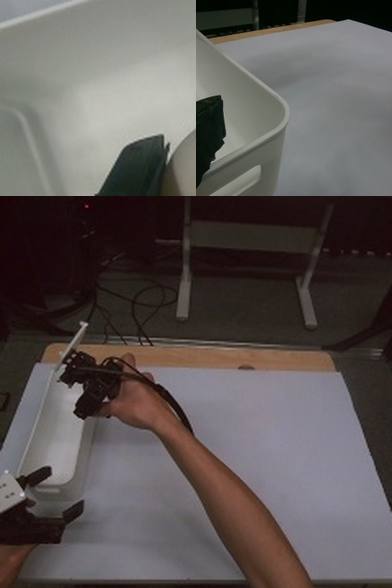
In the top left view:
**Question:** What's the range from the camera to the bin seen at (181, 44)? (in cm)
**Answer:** approximately 28.9 cm

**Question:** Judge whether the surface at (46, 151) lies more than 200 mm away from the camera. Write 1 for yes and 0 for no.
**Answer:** 1

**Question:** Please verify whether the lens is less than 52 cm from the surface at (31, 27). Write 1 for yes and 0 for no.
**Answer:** 1

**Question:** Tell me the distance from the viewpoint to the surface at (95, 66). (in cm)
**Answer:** approximately 27.9 cm

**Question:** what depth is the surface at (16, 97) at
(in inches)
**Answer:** approximately 11.2 in

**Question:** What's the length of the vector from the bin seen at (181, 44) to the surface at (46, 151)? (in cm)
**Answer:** approximately 11.9 cm

